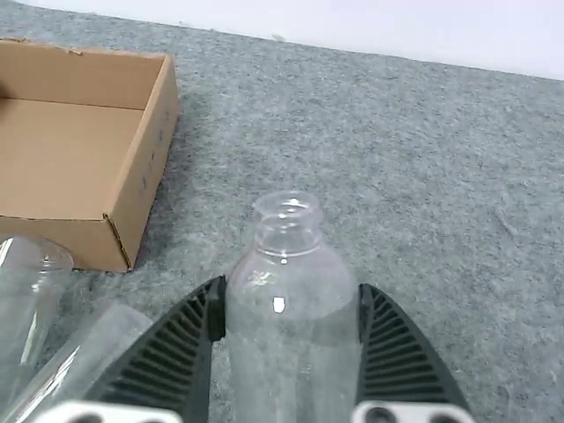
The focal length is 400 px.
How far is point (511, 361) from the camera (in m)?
0.230
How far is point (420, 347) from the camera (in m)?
0.094
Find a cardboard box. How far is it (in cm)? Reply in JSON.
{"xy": [89, 116], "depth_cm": 32.2}
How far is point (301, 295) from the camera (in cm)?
12.6
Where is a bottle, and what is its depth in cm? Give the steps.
Location: (293, 291)
Opposite edges: (226, 309), (357, 305)
Apparent size = √((357 - 226)² + (309 - 305)²) = 131 px
True size ≈ 4.2 cm
Depth = focal length · true size / apparent size = 400 · 4.2 / 131 = 12.8 cm
